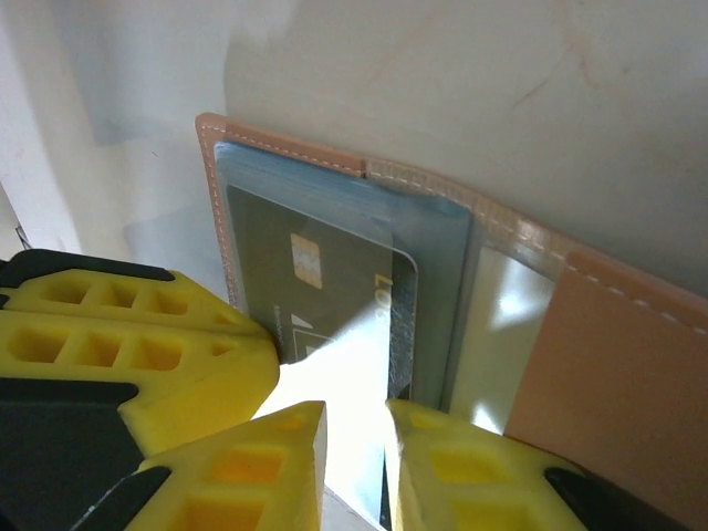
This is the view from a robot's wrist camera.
Operator: Depth to the point at x=603, y=238, please.
a) 204 mm b) 370 mm c) 113 mm d) 62 mm
Robot: d) 62 mm
Operator: Of the point at x=122, y=168 and the point at x=321, y=298, which is a longer way from the camera?
a) the point at x=122, y=168 b) the point at x=321, y=298
Robot: a) the point at x=122, y=168
Operator: Which sits in front relative to the camera, the point at x=151, y=87 or the point at x=459, y=190?
a) the point at x=151, y=87 b) the point at x=459, y=190
Robot: b) the point at x=459, y=190
Operator: How far away does the point at x=148, y=69 sit from the point where this was shot?
a) 70 mm b) 139 mm
Robot: b) 139 mm
Operator: The point at x=608, y=470 is how far from the camera?
a) 69 mm b) 34 mm c) 9 mm d) 17 mm
Robot: a) 69 mm
Operator: I need the actual distance from the point at x=122, y=168 to the point at x=148, y=69, not the on-screen one.
a) 70 mm b) 41 mm c) 14 mm d) 24 mm
Robot: a) 70 mm
Operator: In three-dimensional space, how far apart are the point at x=151, y=87 and the point at x=608, y=470?
a) 159 mm b) 77 mm c) 18 mm d) 37 mm
Robot: a) 159 mm
